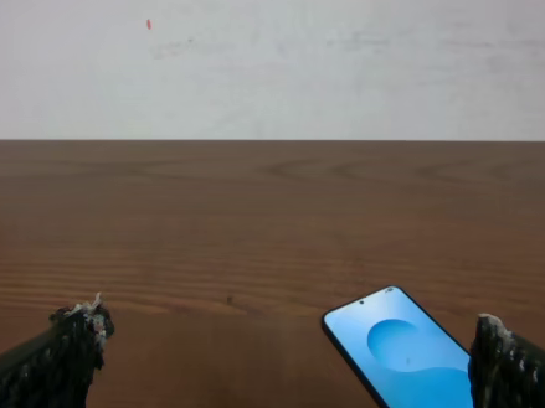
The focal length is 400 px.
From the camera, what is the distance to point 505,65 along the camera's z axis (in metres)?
0.543

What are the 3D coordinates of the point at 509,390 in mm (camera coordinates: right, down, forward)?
(50, 39, 82)

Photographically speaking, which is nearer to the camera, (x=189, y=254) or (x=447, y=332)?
(x=447, y=332)

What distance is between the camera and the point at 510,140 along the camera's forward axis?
596 millimetres

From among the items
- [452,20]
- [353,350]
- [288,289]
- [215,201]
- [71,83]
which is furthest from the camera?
[71,83]

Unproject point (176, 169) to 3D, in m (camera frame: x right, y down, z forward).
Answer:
(-0.128, -0.047, 0.550)

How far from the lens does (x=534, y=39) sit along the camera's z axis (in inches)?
20.60

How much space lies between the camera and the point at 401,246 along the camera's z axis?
38.9cm

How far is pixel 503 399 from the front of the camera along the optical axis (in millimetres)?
85

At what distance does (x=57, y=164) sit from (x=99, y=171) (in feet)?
0.241

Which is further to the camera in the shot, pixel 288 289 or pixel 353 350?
pixel 288 289

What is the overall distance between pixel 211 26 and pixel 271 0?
87mm

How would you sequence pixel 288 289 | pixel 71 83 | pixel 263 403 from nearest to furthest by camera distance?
pixel 263 403, pixel 288 289, pixel 71 83

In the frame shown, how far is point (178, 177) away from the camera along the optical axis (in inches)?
20.68

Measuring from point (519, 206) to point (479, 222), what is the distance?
6.6 cm

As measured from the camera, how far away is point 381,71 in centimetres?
56.0

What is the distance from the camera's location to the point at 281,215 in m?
0.445

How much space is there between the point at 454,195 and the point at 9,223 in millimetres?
504

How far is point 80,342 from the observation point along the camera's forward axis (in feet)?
0.302

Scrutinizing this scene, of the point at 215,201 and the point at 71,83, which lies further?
the point at 71,83

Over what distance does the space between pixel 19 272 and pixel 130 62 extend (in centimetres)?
33.3

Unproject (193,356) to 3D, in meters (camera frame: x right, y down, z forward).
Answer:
(-0.057, 0.110, 0.293)

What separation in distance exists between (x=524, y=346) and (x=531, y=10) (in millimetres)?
585
